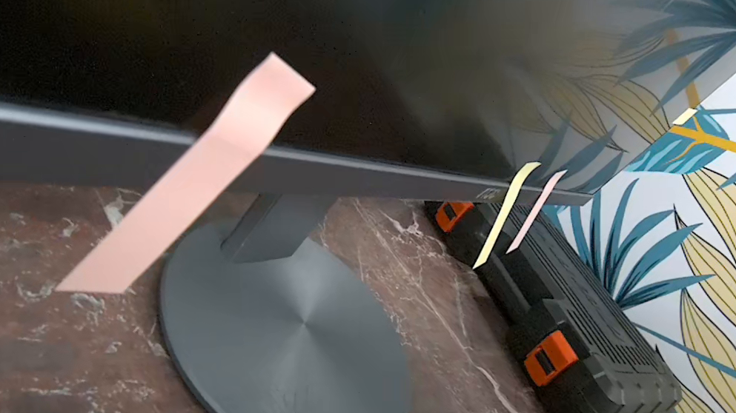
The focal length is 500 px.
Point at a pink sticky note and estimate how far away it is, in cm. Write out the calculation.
Position in the image: (270, 95)
Endpoints: (94, 292), (294, 70)
Size in the image = √((294 − 94)² + (292 − 70)²) = 299 px
Physical size ≈ 7.5 cm
Distance from the camera = focal length × physical size ÷ size in the image = 500 × 7.5 ÷ 299 = 12.5 cm
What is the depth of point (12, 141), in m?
0.087
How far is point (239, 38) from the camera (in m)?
0.101
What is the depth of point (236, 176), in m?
0.133
